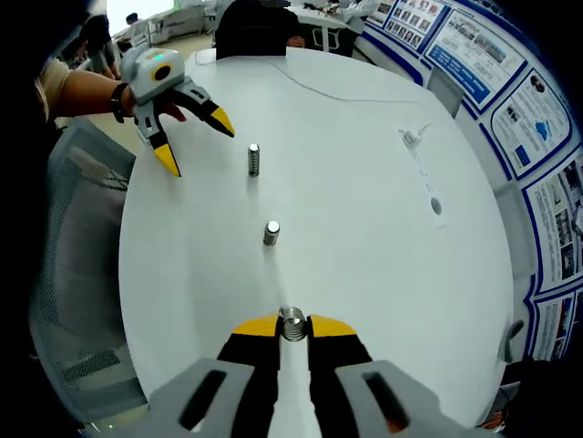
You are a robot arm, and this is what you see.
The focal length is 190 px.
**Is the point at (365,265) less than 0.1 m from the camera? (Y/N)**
N

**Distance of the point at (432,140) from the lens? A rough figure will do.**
0.43 m

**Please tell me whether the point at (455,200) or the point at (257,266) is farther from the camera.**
the point at (455,200)

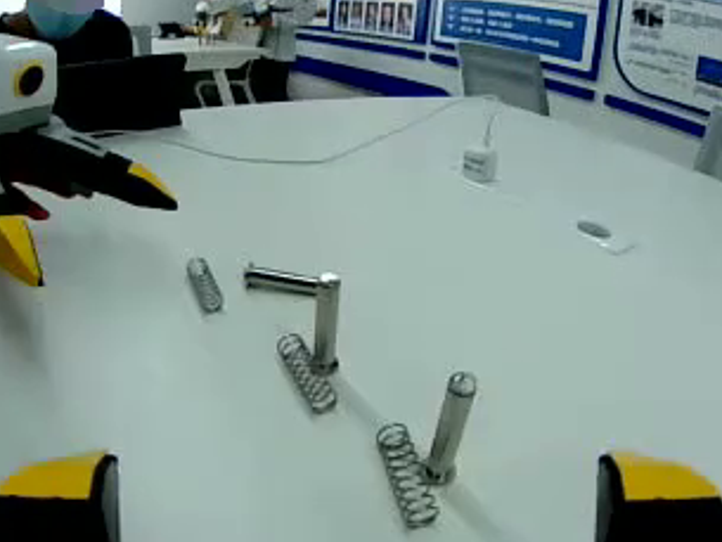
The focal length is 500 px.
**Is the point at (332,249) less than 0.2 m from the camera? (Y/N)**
N

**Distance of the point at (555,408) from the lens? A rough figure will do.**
0.25 m

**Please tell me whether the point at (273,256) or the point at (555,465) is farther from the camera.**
the point at (273,256)

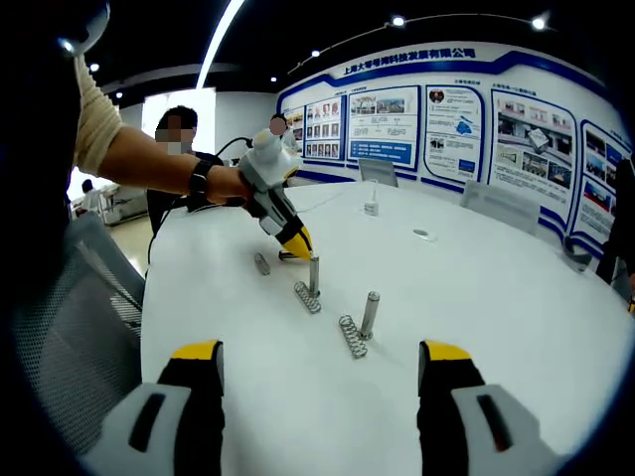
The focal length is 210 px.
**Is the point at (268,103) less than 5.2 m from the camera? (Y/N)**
Y

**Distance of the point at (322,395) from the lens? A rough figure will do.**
0.14 m

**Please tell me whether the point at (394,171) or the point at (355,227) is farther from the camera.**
the point at (394,171)

